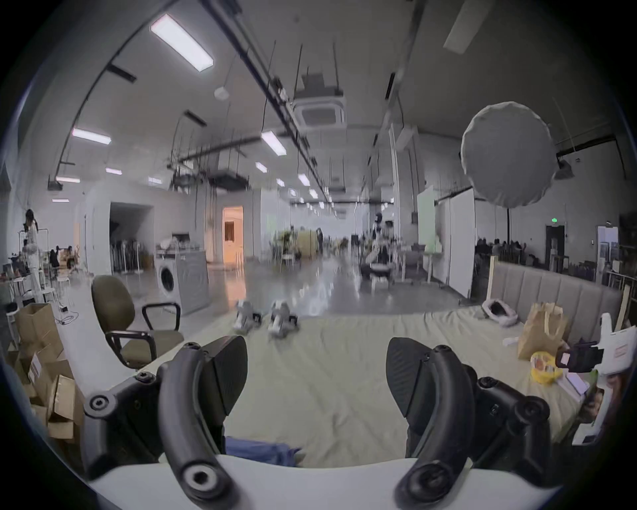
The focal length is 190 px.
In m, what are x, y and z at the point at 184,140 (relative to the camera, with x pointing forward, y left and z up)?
(5.245, 5.244, 4.507)

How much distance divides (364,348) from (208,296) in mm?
2467

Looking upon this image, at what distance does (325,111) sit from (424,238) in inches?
139.95

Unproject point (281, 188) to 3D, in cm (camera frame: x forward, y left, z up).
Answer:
(777.9, 159.6, 293.9)

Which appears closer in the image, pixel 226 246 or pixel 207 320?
pixel 207 320

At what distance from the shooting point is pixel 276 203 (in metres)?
7.735

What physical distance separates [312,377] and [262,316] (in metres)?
0.667

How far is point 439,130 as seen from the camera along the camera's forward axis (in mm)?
4920

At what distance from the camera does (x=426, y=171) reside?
565.9 centimetres

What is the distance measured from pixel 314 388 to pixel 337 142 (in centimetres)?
799.0

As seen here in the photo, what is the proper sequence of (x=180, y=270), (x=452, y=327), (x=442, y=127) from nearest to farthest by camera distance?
(x=452, y=327)
(x=180, y=270)
(x=442, y=127)

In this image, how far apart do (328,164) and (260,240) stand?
173.21 inches

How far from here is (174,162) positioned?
5.100 m

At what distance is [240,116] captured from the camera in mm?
4622

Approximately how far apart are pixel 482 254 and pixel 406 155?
13.980ft

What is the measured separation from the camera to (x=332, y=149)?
7.297m

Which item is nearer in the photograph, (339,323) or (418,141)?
(339,323)

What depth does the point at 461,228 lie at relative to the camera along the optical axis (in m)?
2.709

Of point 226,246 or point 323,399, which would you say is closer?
point 323,399

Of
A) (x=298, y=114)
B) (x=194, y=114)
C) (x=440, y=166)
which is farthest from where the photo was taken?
(x=440, y=166)

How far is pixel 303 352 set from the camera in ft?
2.610

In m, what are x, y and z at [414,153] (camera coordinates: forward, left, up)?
(5.412, -3.336, 3.572)

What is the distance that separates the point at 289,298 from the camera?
328.0cm
